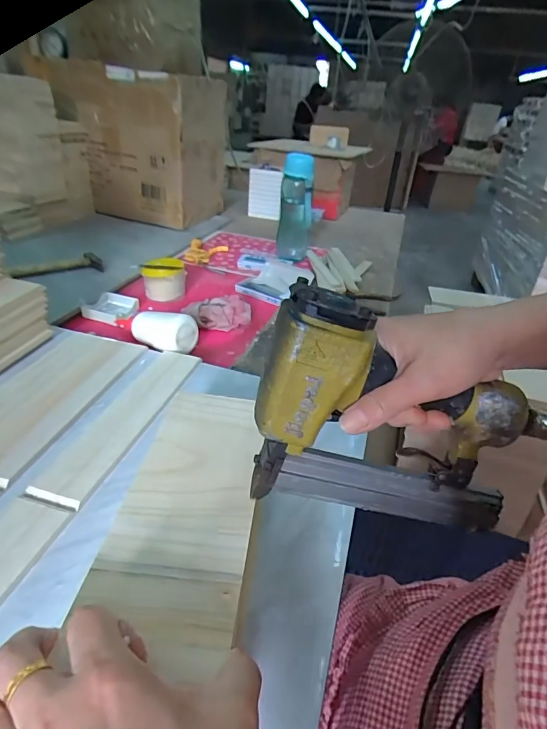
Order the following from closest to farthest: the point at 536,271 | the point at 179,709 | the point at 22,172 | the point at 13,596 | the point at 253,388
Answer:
1. the point at 179,709
2. the point at 13,596
3. the point at 253,388
4. the point at 22,172
5. the point at 536,271

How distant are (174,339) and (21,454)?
25.6 centimetres

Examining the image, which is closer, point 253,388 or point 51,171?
point 253,388

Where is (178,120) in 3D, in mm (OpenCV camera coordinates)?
(-232, -593, 1008)

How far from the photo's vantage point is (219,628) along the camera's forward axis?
25.1 centimetres

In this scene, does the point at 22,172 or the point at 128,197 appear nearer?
the point at 22,172

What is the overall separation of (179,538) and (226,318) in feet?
1.528

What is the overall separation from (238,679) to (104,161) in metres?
1.218

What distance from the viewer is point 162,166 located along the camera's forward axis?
1.048m

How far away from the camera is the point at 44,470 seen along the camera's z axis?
40.5cm

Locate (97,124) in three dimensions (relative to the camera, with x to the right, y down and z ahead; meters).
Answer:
(-0.445, -0.608, 1.052)

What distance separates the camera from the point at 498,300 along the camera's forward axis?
106.1cm

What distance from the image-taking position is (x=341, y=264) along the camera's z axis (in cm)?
102.2

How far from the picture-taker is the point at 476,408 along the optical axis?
299 millimetres

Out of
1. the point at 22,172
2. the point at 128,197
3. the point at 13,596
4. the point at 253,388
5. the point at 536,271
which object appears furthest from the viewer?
the point at 536,271

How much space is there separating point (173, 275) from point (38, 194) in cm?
51.3

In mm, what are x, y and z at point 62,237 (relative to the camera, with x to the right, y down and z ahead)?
(-514, -309, 1012)

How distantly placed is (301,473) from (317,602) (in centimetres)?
10.8

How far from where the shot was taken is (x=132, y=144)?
3.467 feet

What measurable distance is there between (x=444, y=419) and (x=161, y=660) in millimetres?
229

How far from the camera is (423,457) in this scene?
1.096ft

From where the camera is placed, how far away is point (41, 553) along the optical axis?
13.33 inches

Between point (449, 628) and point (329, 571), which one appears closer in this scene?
point (449, 628)
